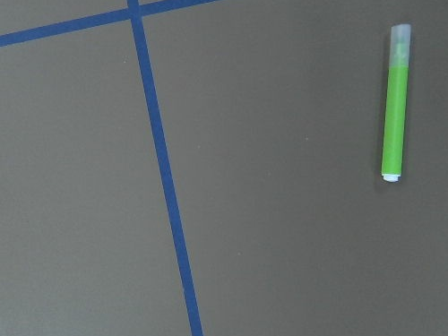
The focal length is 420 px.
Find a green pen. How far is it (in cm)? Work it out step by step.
Location: (393, 132)
Edges: (390, 181), (401, 24)
Size in pixels = √((401 - 390)² + (181 - 24)²) = 157 px
Physical size ≈ 13.6 cm
Distance = focal length × physical size / size in pixels = 420 × 13.6 / 157 = 36.4 cm
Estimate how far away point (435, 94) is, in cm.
36.8
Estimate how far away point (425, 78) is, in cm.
36.8
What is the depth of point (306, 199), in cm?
37.8
